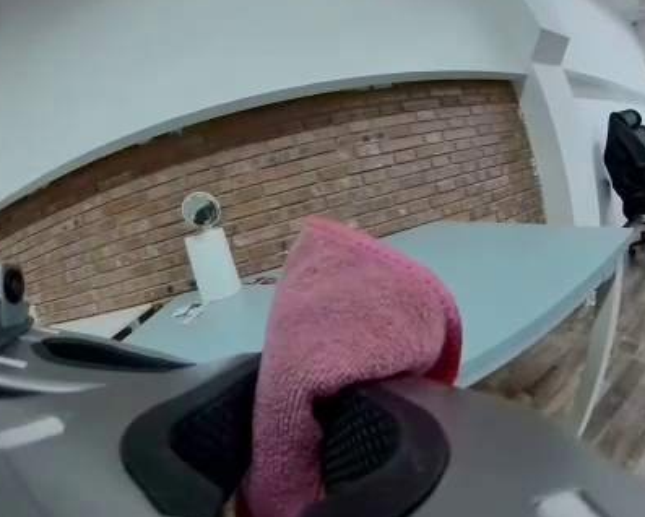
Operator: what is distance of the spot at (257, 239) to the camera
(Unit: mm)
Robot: 947 millimeters.
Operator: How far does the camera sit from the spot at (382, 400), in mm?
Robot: 69 millimeters.
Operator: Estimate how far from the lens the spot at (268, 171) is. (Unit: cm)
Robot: 91.9 centimeters.
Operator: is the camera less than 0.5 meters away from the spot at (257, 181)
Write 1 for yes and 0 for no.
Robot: 0
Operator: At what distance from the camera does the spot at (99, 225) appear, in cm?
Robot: 79.9 centimeters.
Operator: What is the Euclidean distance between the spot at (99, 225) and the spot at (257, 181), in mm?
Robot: 724 millimeters.
